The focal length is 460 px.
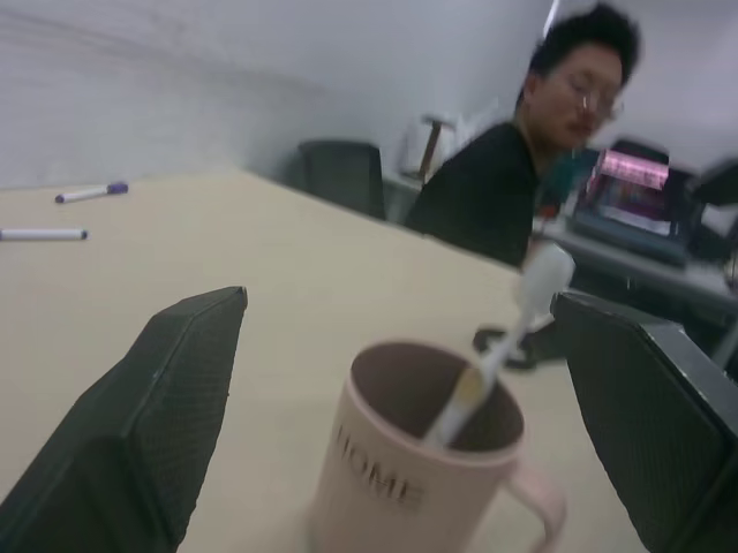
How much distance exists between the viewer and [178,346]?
0.07 meters

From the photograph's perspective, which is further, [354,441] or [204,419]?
[354,441]

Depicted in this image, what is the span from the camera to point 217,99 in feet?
2.61

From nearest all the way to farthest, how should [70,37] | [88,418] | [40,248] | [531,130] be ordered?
[88,418], [40,248], [70,37], [531,130]

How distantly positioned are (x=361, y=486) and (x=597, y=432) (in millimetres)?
120

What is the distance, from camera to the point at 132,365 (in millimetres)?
65

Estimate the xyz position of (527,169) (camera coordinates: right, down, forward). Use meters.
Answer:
(0.317, -0.217, 0.906)

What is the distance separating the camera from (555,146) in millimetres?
895

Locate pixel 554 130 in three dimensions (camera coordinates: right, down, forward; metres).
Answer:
(0.359, -0.287, 0.877)

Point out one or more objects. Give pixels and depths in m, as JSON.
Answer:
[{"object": "mug", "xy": [421, 468], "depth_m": 0.165}, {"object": "person", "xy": [507, 173], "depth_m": 0.898}]

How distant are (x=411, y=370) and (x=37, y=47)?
0.61 meters

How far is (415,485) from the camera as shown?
168 millimetres

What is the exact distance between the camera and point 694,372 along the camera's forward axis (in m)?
0.07

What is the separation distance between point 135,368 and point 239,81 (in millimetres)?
869

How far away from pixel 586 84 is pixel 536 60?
110mm

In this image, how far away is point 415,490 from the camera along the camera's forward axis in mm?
169

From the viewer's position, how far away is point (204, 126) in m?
0.80

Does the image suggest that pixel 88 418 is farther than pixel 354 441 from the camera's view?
No
